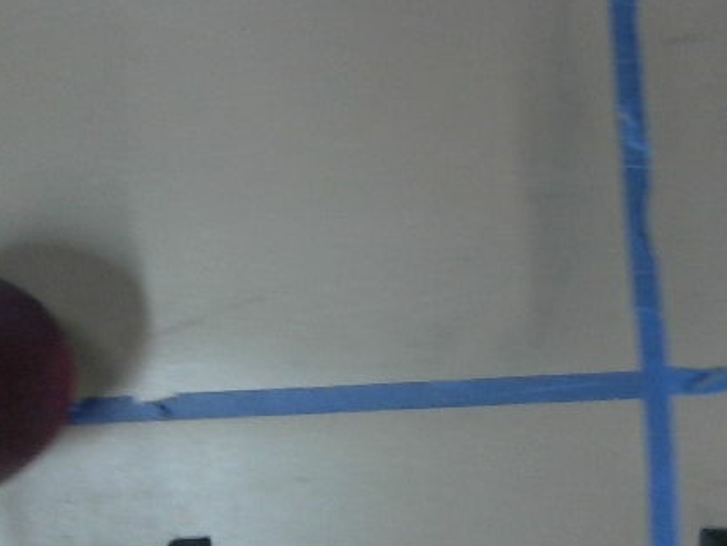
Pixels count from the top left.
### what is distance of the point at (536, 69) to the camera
279 mm.

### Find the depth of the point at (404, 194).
286 mm.

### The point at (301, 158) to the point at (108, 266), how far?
83 mm.

